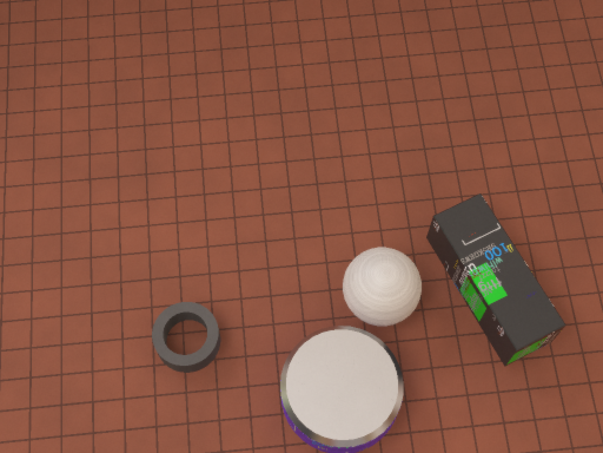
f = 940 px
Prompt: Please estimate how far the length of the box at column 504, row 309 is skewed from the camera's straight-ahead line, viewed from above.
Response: Approximately 27°

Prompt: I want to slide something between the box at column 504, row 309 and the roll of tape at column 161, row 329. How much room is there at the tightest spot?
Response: Approximately 17.4 centimeters

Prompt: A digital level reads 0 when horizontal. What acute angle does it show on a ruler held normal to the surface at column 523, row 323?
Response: Approximately 90°

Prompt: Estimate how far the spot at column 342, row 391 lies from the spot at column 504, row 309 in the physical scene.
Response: Approximately 12.7 centimeters

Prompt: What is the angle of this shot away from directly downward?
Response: Approximately 24°

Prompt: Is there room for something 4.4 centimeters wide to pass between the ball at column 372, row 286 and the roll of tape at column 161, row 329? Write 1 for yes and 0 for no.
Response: 1

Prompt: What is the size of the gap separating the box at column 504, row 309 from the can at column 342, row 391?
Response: Approximately 7.4 centimeters

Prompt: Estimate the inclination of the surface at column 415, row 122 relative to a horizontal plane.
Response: Approximately 0°

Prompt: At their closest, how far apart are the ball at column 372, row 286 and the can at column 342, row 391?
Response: Approximately 0.8 centimeters

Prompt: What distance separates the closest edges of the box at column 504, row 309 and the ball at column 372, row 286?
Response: Approximately 2.8 centimeters

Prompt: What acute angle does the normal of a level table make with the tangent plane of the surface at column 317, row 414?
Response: Approximately 90°

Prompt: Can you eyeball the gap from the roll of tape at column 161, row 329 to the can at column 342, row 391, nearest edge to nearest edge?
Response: Approximately 5.2 centimeters

